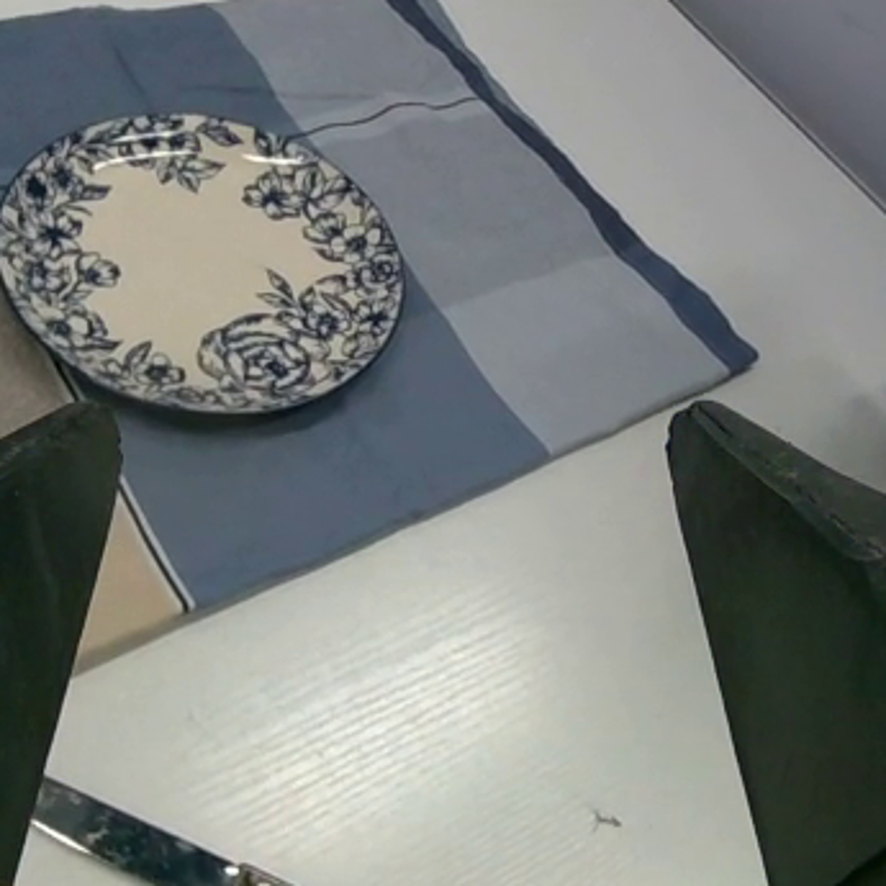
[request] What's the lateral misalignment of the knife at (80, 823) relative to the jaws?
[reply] About 12.3 cm to the left, I think.
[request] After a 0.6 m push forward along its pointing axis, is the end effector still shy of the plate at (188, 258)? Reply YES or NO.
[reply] NO
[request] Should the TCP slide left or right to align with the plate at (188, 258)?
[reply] The plate at (188, 258)? left.
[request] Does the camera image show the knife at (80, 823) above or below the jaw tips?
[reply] The knife at (80, 823) appears below the jaw tips in the camera image.
